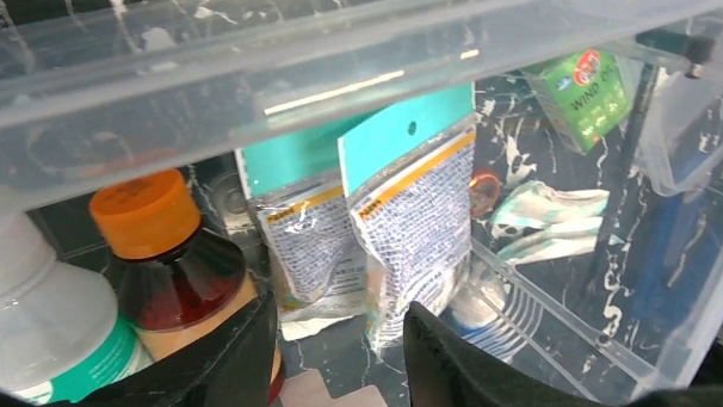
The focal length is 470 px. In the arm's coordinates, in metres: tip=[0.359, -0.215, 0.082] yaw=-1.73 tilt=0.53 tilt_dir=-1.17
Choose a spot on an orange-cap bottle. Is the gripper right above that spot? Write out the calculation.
Orange-cap bottle: pixel (183, 282)
Spot straight below the gripper: (305, 261)
Gap right in the image ≈ -0.043 m
Gap up in the image ≈ 0.008 m (measured parallel to the ground, though from here the point appears below the landing spot)
Image right, in the arm's axes = (cos(yaw), sin(yaw)) = (cos(-1.73), sin(-1.73)) = (-0.159, -0.987)
Image up, in the arm's axes = (-sin(yaw), cos(yaw)) = (0.987, -0.159)
Move = gap right × image right + gap up × image up = -0.043 × (-0.159, -0.987) + 0.008 × (0.987, -0.159) = (0.015, 0.041) m
New position = tip + move = (0.359, -0.215) + (0.015, 0.041) = (0.374, -0.174) m
Distance to move = √(0.015² + 0.041²) = 0.044 m
Lined up (within 0.02 m)? 0.044 ≥ 0.02, so no
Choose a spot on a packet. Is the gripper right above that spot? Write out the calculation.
Packet: pixel (406, 178)
Spot straight below the gripper: (305, 261)
Gap right in the image ≈ 0.036 m
Gap up in the image ≈ 0.028 m
Image right, in the arm's axes = (cos(yaw), sin(yaw)) = (cos(-1.73), sin(-1.73)) = (-0.159, -0.987)
Image up, in the arm's axes = (-sin(yaw), cos(yaw)) = (0.987, -0.159)
Move = gap right × image right + gap up × image up = 0.036 × (-0.159, -0.987) + 0.028 × (0.987, -0.159) = (0.022, -0.040) m
New position = tip + move = (0.359, -0.215) + (0.022, -0.040) = (0.381, -0.255) m
Distance to move = √(0.022² + (-0.040)²) = 0.046 m
Lined up (within 0.02 m)? 0.046 ≥ 0.02, so no
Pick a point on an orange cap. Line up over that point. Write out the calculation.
Orange cap: pixel (149, 214)
Spot straight below the gripper: (305, 261)
Gap right in the image ≈ -0.047 m
Gap up in the image ≈ 0.033 m
Image right, in the arm's axes = (cos(yaw), sin(yaw)) = (cos(-1.73), sin(-1.73)) = (-0.159, -0.987)
Image up, in the arm's axes = (-sin(yaw), cos(yaw)) = (0.987, -0.159)
Move = gap right × image right + gap up × image up = -0.047 × (-0.159, -0.987) + 0.033 × (0.987, -0.159) = (0.040, 0.041) m
New position = tip + move = (0.359, -0.215) + (0.040, 0.041) = (0.399, -0.174) m
Distance to move = √(0.040² + 0.041²) = 0.057 m
Lined up before the move (within 0.02 m)? 0.057 ≥ 0.02, so no
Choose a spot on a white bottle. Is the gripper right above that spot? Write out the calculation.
White bottle: pixel (50, 339)
Spot straight below the gripper: (305, 261)
Gap right in the image ≈ -0.082 m
Gap up in the image ≈ 0.002 m
Image right, in the arm's axes = (cos(yaw), sin(yaw)) = (cos(-1.73), sin(-1.73)) = (-0.159, -0.987)
Image up, in the arm's axes = (-sin(yaw), cos(yaw)) = (0.987, -0.159)
Move = gap right × image right + gap up × image up = -0.082 × (-0.159, -0.987) + 0.002 × (0.987, -0.159) = (0.015, 0.081) m
New position = tip + move = (0.359, -0.215) + (0.015, 0.081) = (0.374, -0.134) m
Distance to move = √(0.015² + 0.081²) = 0.082 m
Lined up (within 0.02 m)? 0.082 ≥ 0.02, so no
